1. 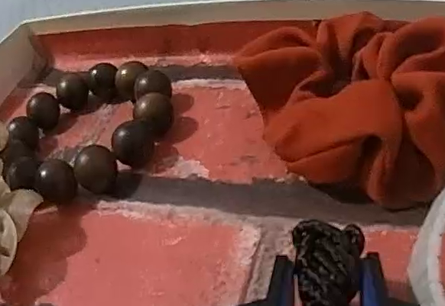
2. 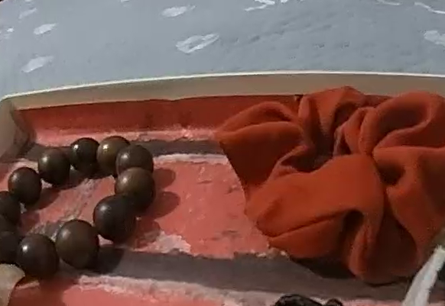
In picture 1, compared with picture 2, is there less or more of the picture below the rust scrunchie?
more
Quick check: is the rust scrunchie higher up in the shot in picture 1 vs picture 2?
yes
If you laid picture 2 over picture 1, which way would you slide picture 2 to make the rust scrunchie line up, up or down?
up
